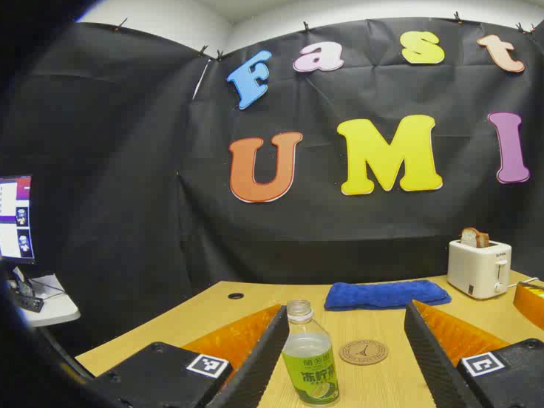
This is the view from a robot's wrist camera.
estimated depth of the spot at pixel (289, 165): 79 cm.
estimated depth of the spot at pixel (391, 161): 64 cm.
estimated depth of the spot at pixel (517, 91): 41 cm.
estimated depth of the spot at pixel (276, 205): 79 cm.
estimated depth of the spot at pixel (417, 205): 60 cm.
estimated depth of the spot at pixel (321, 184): 73 cm.
